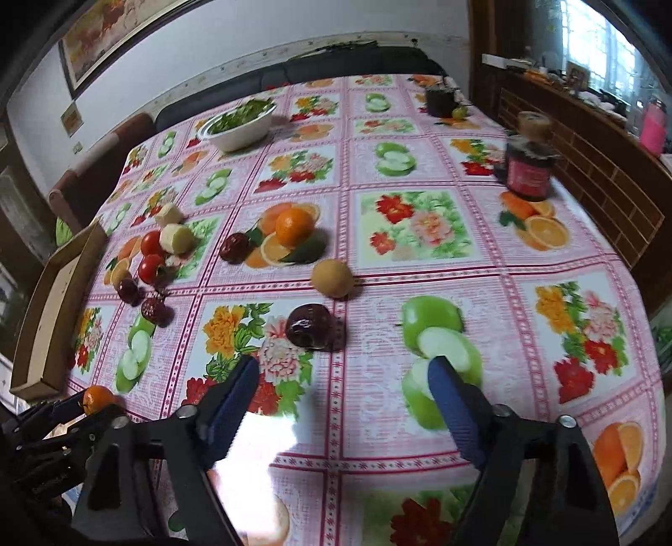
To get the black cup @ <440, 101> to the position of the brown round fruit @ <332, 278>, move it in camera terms 18 cm to the left, 32 cm down and 17 cm back.
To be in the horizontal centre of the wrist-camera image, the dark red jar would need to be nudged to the left.
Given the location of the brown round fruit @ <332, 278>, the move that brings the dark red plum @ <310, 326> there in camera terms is 1 cm to the right, 3 cm up and 3 cm forward.
